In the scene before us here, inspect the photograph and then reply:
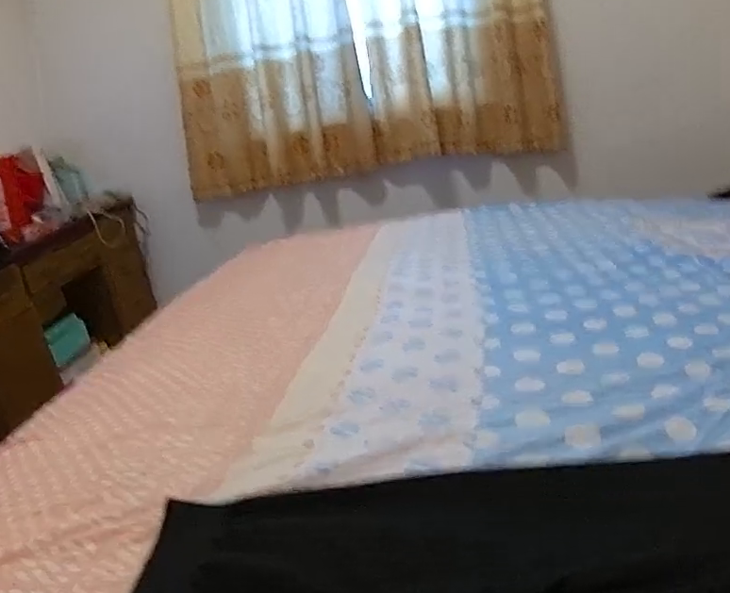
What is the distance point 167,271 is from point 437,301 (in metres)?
2.088

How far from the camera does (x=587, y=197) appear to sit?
225.7cm

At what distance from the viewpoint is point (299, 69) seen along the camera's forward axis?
224.4cm

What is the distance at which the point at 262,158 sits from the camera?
93.46 inches

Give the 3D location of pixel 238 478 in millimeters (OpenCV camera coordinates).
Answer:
(-116, 158, 490)

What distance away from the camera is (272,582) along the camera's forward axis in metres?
0.339

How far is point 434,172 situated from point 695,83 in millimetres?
1172

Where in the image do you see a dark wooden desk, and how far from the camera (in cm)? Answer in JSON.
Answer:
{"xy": [7, 326], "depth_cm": 167.9}

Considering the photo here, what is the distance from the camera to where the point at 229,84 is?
2.304 metres

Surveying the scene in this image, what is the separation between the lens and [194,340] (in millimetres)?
896

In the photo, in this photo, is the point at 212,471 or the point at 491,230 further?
the point at 491,230

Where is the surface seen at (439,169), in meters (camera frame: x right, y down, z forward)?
(0.295, -0.535, 2.345)

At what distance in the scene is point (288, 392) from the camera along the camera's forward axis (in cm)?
64.4

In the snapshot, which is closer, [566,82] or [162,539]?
[162,539]

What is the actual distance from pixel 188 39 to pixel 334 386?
2.179 m

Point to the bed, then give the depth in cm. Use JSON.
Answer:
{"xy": [280, 364], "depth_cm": 72.9}

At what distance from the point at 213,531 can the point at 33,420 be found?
496mm

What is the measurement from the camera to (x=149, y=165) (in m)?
2.505

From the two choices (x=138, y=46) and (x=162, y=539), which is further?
(x=138, y=46)
